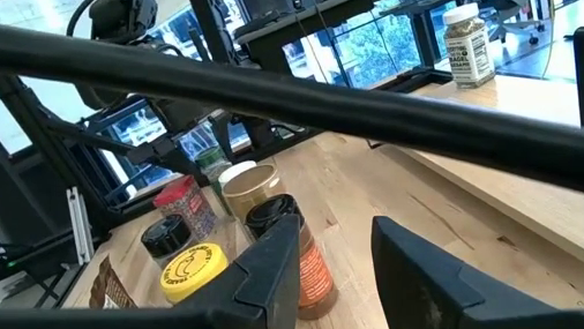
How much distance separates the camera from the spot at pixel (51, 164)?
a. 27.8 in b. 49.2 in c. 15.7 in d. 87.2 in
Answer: a.
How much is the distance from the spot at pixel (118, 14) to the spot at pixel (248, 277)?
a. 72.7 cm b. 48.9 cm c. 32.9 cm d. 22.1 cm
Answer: b.
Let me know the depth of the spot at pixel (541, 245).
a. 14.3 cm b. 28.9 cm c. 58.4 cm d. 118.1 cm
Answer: b.
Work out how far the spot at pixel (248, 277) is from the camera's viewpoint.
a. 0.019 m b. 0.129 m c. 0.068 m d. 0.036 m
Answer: c.
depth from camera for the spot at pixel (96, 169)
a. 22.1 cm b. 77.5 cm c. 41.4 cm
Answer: b.
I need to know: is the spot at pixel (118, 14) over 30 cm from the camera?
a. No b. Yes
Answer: b.
